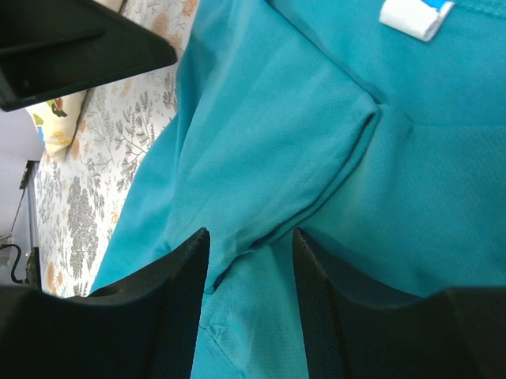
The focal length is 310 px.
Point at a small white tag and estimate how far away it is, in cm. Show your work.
Pixel: (413, 17)
Opposite edges: (379, 18), (442, 21)
Size in the image = sqrt((442 - 379)^2 + (21 - 18)^2) = 63 px
Actual size ≈ 2.5 cm
Depth = focal length * actual size / size in the image = 310 * 2.5 / 63 = 12.3 cm
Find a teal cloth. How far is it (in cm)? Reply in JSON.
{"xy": [350, 130], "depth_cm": 12.8}
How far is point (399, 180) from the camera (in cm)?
11.6
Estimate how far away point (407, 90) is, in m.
0.122
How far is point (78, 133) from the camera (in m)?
0.444
